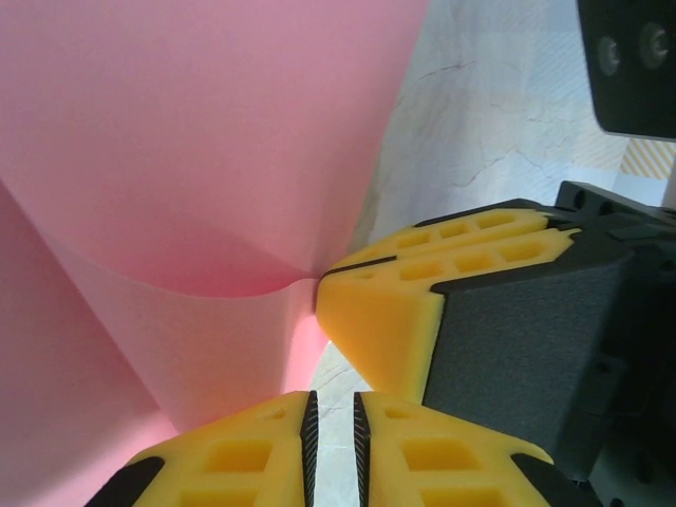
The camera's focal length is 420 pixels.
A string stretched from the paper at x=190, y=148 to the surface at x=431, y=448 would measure 7.0 centimetres.
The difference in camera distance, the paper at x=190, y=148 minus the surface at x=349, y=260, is -4.2 centimetres.
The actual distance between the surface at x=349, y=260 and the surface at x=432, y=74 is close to 6.6 centimetres.
